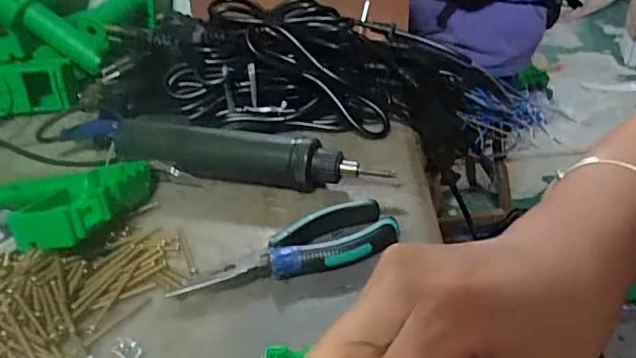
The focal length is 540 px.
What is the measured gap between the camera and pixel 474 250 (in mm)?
196

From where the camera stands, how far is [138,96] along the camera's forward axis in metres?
0.550

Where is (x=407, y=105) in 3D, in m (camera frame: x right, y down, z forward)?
(0.091, -0.075, 0.553)

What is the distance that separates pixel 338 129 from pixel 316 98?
3.9 cm

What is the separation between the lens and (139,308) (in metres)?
0.357

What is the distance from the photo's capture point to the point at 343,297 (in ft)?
1.147

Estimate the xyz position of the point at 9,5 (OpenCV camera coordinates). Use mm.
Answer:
(-347, -195, 607)

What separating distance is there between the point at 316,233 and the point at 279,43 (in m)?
0.209

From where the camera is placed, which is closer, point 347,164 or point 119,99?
point 347,164

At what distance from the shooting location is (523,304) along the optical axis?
6.84 inches

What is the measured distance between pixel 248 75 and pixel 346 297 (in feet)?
0.894

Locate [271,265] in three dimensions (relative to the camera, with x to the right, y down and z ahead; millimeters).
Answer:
(-31, 58, 362)

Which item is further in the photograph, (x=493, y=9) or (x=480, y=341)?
(x=493, y=9)

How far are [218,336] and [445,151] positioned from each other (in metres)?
0.351

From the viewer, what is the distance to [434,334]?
0.165 metres

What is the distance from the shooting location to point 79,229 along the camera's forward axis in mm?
366

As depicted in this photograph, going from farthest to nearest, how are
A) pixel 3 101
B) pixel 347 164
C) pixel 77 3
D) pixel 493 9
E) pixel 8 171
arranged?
pixel 493 9 → pixel 77 3 → pixel 3 101 → pixel 8 171 → pixel 347 164

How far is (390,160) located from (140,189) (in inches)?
8.58

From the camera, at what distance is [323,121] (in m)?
0.536

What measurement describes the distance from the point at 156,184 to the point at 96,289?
0.426ft

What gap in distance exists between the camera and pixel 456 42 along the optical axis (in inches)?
45.58

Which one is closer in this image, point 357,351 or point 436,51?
point 357,351

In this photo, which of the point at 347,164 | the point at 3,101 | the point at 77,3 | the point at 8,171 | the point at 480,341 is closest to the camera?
the point at 480,341
